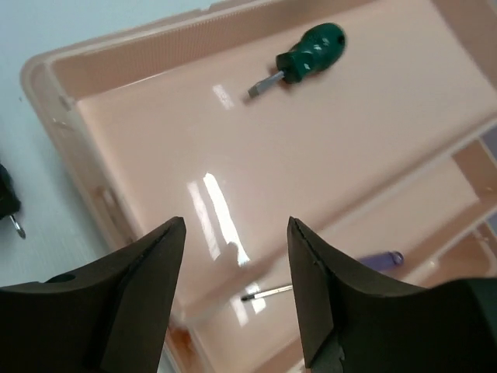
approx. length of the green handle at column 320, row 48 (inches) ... 2.5
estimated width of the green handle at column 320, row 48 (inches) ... 1.2
